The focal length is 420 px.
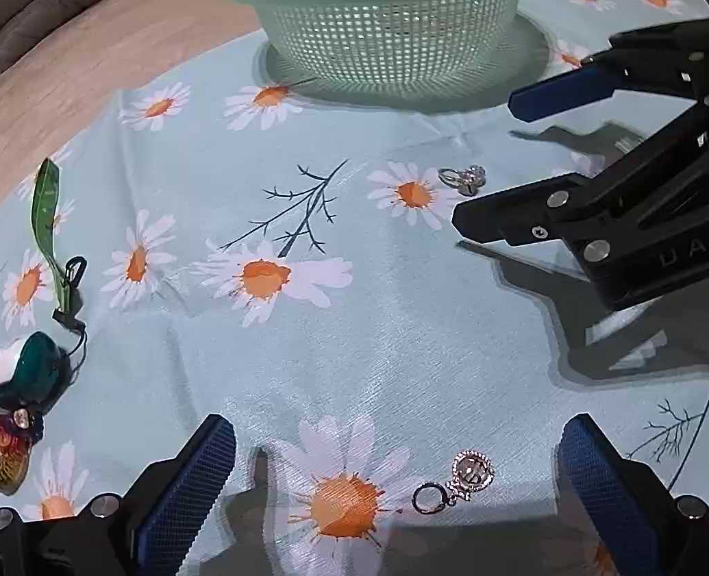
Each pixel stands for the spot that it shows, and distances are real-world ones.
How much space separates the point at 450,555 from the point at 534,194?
0.386 feet

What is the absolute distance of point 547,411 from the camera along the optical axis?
0.128 meters

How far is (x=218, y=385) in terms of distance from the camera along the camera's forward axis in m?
0.153

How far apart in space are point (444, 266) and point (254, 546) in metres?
0.126

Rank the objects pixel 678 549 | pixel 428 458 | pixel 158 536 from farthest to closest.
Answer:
pixel 428 458 → pixel 158 536 → pixel 678 549

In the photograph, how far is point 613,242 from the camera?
88 mm

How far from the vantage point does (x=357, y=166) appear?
7.88 inches

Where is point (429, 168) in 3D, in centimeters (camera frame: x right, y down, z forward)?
(3.5, -5.7, 19.3)

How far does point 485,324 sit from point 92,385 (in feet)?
0.571

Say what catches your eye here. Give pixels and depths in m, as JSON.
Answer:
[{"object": "silver pendant earring", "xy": [455, 481], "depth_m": 0.123}, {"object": "daisy cloth", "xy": [329, 350], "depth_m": 0.153}]

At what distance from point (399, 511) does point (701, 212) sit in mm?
122

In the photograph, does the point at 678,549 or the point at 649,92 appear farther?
the point at 649,92

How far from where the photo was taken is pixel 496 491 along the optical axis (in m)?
0.119

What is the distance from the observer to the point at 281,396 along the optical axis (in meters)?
0.146

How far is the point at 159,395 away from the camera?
15.4cm

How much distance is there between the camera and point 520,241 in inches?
5.21

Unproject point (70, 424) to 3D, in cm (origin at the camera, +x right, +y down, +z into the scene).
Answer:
(-13.3, 6.1, 15.6)

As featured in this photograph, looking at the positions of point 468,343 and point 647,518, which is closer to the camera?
point 647,518
